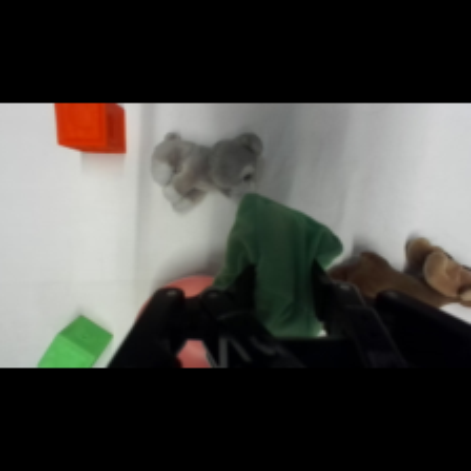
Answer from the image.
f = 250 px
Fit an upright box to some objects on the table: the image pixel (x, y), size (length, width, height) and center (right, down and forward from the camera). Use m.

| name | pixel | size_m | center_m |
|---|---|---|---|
| gray teddy bear | [186, 171] | [0.117, 0.089, 0.066] | [-0.032, -0.073, 0.304] |

